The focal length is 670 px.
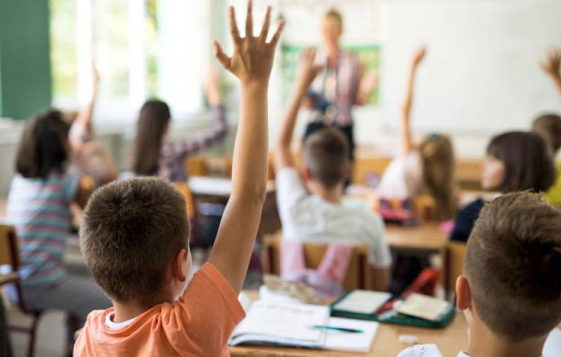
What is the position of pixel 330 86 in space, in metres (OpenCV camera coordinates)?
(0.40, -0.75, 5.44)

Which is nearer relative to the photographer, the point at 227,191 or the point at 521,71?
the point at 227,191

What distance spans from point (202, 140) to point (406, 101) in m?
1.40

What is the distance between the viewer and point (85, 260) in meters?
1.37

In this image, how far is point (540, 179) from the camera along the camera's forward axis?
2835 mm

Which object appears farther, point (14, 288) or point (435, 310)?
point (14, 288)

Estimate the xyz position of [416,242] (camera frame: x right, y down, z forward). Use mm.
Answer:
(655, 308, 3240)

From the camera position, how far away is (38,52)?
17.7 ft

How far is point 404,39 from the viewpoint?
699 cm

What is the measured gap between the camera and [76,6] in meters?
6.41

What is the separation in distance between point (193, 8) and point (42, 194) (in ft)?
17.8

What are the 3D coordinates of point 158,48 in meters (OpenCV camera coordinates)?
(-1.45, -1.54, 7.95)

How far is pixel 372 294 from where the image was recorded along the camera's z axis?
2.15m

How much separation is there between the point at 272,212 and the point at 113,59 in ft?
9.67

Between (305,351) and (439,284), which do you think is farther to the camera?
(439,284)

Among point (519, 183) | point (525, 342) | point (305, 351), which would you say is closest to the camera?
point (525, 342)

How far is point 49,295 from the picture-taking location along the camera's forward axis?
308cm

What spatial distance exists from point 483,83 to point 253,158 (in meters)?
5.79

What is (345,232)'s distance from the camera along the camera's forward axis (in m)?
2.76

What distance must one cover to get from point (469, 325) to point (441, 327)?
68 cm

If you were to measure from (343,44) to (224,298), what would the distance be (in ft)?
20.2

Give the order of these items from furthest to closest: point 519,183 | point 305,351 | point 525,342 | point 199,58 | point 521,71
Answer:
point 199,58 > point 521,71 > point 519,183 > point 305,351 > point 525,342

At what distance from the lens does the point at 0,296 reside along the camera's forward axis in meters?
2.67
